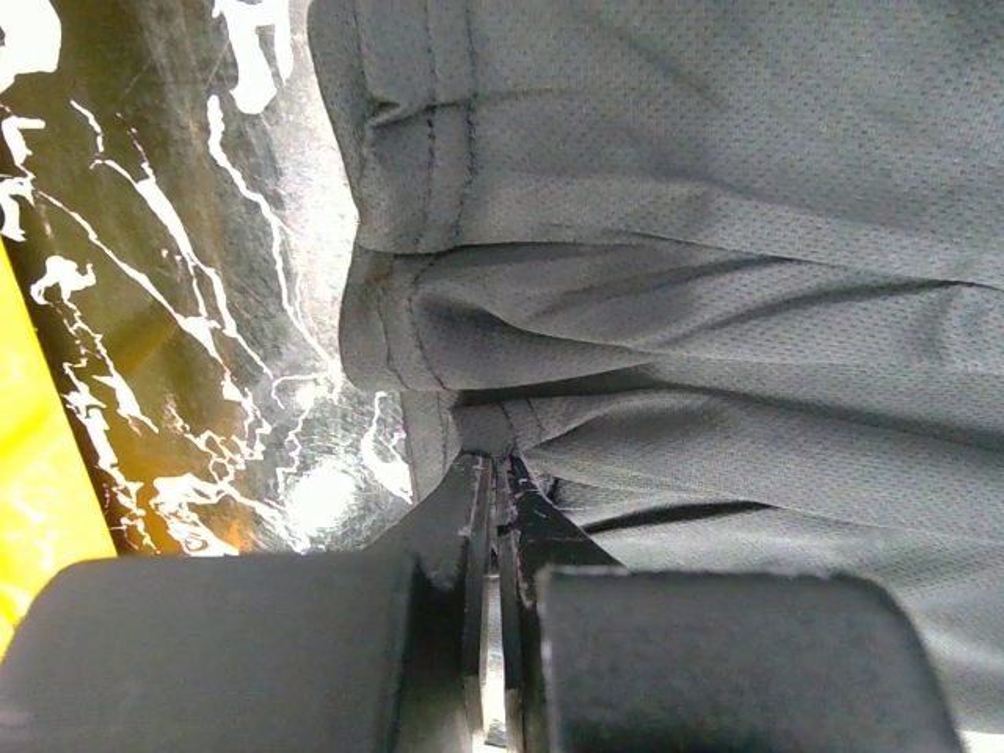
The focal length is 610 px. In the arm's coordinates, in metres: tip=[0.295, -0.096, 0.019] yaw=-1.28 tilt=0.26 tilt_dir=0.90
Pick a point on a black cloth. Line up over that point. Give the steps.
Black cloth: at (678, 259)
Spot straight below the gripper: (496, 461)
Offset right in the image ≈ 0.034 m
Offset up in the image ≈ 0.054 m
Image right, in the arm's axes = (cos(yaw), sin(yaw)) = (cos(-1.28), sin(-1.28)) = (0.287, -0.958)
Image up, in the arm's axes = (-sin(yaw), cos(yaw)) = (0.958, 0.287)
Move = offset right * image right + offset up * image up = 0.034 * (0.287, -0.958) + 0.054 * (0.958, 0.287) = (0.061, -0.017) m
Target = tip + move = (0.295, -0.096) + (0.061, -0.017) = (0.356, -0.113) m
Length of the move = sqrt(0.061^2 + (-0.017)^2) = 0.063 m
Already lined up (within 0.02 m)? 0.063 >= 0.02, so no
